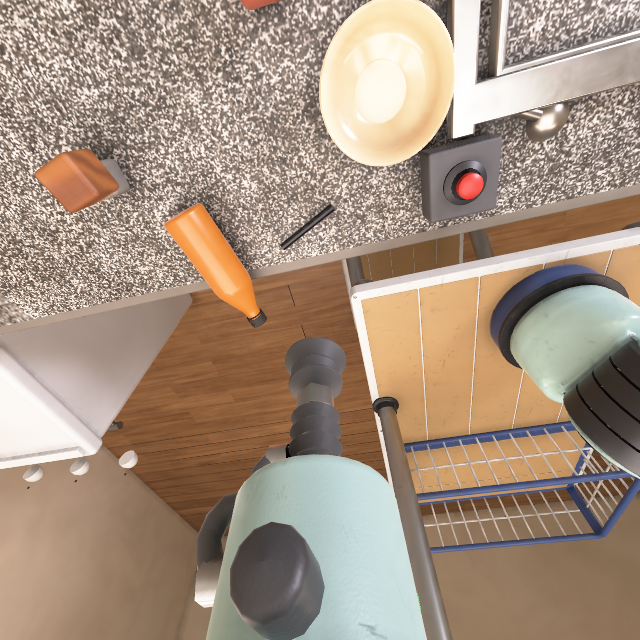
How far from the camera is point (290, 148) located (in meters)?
0.413

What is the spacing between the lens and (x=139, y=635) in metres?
2.313

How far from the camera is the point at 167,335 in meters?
1.312

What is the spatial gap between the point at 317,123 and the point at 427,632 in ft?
2.017

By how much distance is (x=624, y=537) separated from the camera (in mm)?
2523

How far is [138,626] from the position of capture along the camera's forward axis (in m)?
2.319

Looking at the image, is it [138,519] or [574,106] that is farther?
[138,519]

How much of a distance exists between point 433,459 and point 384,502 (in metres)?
0.726

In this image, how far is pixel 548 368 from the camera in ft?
1.305

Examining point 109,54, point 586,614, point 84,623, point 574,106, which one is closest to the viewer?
point 109,54

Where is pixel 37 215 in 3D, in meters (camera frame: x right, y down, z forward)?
(-0.431, -0.159, 0.464)

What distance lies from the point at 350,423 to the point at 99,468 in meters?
1.890

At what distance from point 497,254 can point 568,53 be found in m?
1.244

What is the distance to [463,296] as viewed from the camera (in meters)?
0.463

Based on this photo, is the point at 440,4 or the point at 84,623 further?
the point at 84,623

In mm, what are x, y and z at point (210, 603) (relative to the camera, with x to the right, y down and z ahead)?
(-23, 61, 65)

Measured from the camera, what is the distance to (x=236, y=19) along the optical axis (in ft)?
1.120

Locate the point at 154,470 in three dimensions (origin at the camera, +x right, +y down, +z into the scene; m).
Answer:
(-1.373, 1.249, 2.522)

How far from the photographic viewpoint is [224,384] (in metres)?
1.949

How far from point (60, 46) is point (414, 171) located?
45.6 centimetres

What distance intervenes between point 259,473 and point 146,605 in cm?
352.9

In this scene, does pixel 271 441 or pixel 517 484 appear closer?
pixel 517 484

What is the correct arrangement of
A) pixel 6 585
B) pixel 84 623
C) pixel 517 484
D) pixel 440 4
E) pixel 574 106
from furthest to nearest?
1. pixel 84 623
2. pixel 6 585
3. pixel 517 484
4. pixel 574 106
5. pixel 440 4
